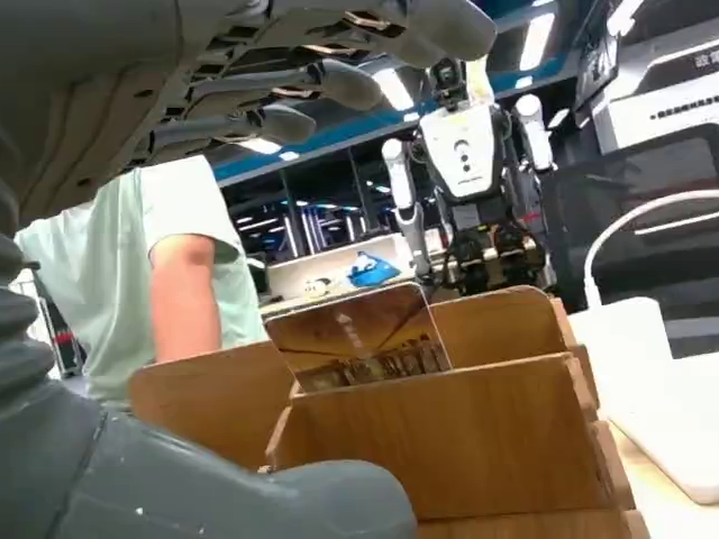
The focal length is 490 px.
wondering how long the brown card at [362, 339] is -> 5.1 cm
